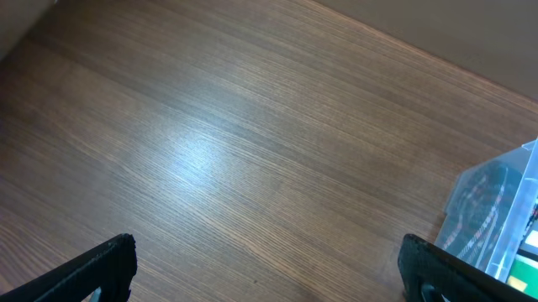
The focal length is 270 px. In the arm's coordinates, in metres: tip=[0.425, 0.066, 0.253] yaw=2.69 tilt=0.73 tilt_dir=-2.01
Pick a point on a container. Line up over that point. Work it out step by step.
Container: at (492, 200)
Going straight down, the gripper lands at: (271, 234)
Error right in the picture ≈ 0.220 m
Error up in the picture ≈ 0.035 m
Picture right, in the arm's axes = (cos(yaw), sin(yaw)) = (cos(2.69), sin(2.69)) = (-0.900, 0.436)
Picture up, in the arm's axes = (-sin(yaw), cos(yaw)) = (-0.436, -0.900)
Move = error right × picture right + error up × picture up = 0.220 × (-0.900, 0.436) + 0.035 × (-0.436, -0.900) = (-0.213, 0.064) m
Goal = tip + move = (0.425, 0.066) + (-0.213, 0.064) = (0.212, 0.130) m
Length of the move = √((-0.213)² + 0.064²) = 0.222 m
Lined up to begin with (within 0.02 m)? 0.222 ≥ 0.02, so no
